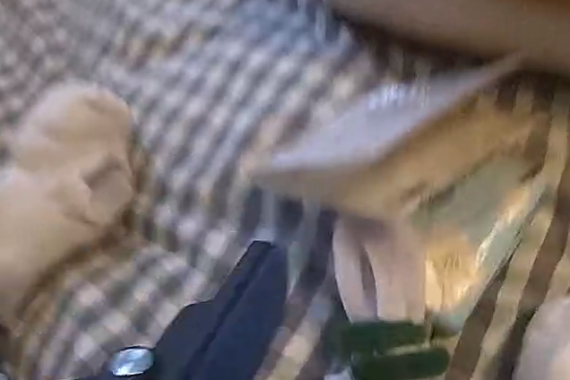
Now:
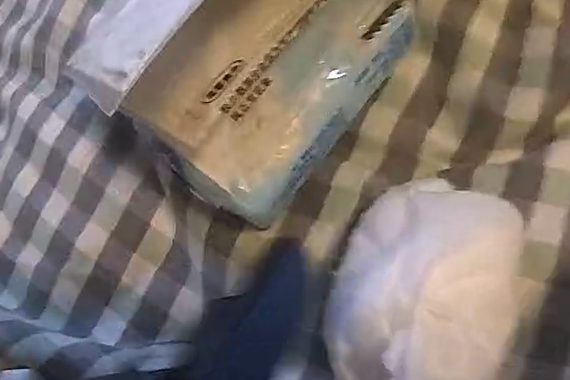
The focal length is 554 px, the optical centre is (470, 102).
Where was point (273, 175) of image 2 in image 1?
[466, 299]
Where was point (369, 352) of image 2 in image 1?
out of view
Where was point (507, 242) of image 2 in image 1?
out of view
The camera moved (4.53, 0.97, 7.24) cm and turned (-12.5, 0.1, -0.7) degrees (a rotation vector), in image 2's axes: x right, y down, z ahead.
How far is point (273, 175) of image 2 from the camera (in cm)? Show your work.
In image 1: (466, 299)
Lens distortion: too large to triangulate
Depth ≈ 12.6 cm
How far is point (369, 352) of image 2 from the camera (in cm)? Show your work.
In image 1: out of view, so can't triangulate
Depth ≈ 9.8 cm
